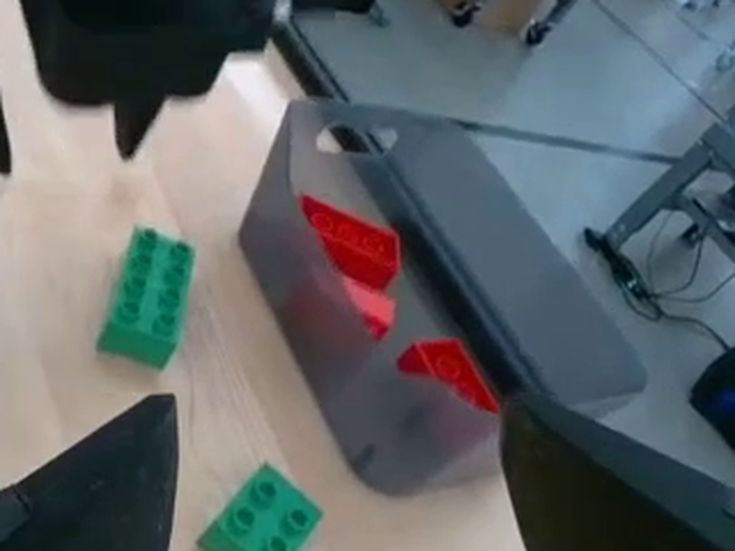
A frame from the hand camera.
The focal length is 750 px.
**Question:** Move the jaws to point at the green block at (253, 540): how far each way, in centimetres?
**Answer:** left: 1.6 cm, down: 12.4 cm

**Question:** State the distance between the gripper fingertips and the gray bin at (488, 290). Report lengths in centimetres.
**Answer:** 33.9 cm

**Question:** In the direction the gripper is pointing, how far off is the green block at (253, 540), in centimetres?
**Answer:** 12.9 cm

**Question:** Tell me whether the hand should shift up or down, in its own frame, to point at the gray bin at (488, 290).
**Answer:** down

